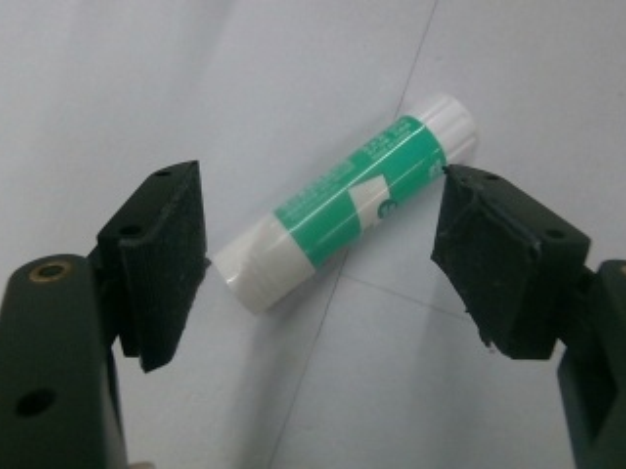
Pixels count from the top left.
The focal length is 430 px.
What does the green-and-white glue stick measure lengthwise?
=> 9.5 cm, roughly.
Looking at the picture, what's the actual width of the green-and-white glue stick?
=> Somewhere near 2.3 cm.
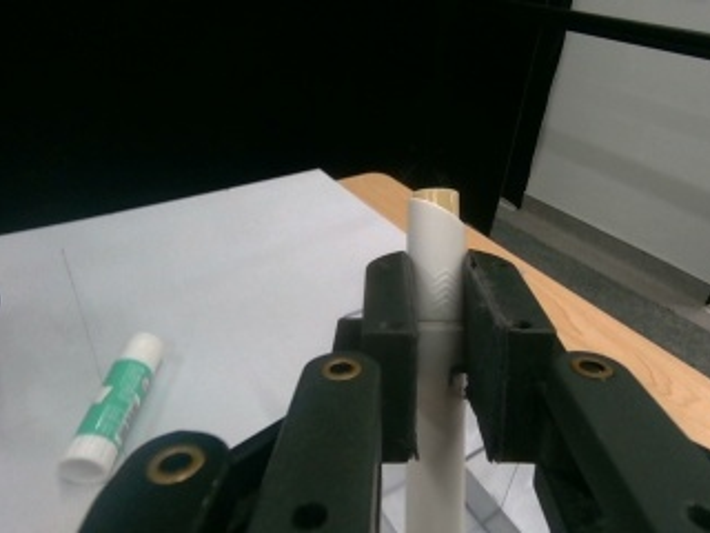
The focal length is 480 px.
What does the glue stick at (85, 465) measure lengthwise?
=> 9.5 cm, roughly.
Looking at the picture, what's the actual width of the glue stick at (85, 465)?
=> Somewhere near 2.2 cm.
